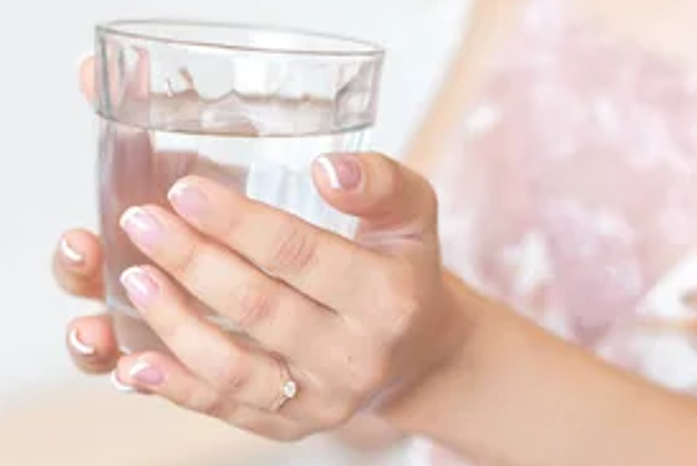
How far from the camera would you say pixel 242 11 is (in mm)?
2168

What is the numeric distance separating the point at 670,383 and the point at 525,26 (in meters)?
0.22

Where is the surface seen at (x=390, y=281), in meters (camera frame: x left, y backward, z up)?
(-0.01, -0.52, -0.02)

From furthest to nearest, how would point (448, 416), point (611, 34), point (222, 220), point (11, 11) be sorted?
point (11, 11) → point (611, 34) → point (448, 416) → point (222, 220)

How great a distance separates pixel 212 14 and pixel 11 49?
31cm

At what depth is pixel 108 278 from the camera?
23.0 inches

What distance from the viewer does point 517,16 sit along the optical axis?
0.90 m

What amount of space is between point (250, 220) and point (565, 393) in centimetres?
18

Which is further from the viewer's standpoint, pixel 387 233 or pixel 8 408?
pixel 8 408

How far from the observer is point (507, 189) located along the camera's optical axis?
0.87 meters

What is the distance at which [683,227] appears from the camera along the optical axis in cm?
80

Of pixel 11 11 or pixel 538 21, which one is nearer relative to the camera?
pixel 538 21

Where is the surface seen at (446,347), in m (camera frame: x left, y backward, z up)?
(-0.04, -0.57, -0.04)

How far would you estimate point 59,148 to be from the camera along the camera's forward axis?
1995mm

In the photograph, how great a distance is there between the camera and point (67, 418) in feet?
6.51

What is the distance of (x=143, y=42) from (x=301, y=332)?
12cm

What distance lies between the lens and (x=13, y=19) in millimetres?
1913

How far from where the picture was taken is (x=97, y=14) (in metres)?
1.99

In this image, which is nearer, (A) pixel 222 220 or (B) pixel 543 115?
(A) pixel 222 220

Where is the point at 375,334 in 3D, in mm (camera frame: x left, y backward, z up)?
(-9, -525, -34)

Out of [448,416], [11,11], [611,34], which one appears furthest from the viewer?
[11,11]

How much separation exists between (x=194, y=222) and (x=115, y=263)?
3.4 inches

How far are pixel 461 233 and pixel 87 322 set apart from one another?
33 centimetres
